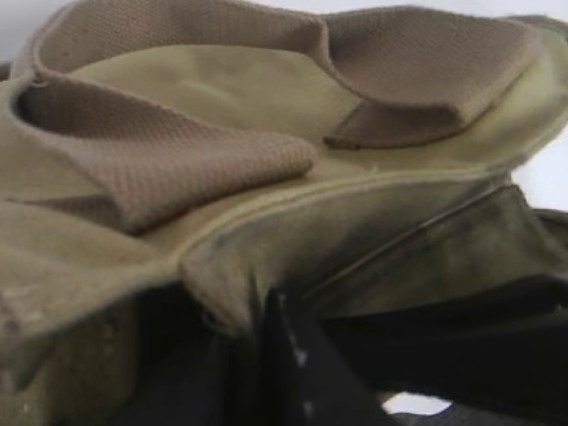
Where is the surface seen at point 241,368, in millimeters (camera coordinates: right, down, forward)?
(-7, 24, 102)

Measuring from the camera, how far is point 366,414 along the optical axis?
81 millimetres

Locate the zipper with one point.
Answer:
(434, 218)

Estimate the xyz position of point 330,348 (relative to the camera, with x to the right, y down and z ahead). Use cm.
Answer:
(0.7, 2.0, 9.7)

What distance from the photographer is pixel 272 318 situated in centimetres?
10.6

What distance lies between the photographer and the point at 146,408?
3.14 inches

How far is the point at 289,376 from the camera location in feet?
0.29

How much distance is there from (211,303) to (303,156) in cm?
4.4

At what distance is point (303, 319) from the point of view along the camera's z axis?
10.5 centimetres

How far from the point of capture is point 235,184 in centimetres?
12.7

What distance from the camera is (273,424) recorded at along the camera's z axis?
9.9 cm

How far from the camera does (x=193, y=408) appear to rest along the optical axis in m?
0.08
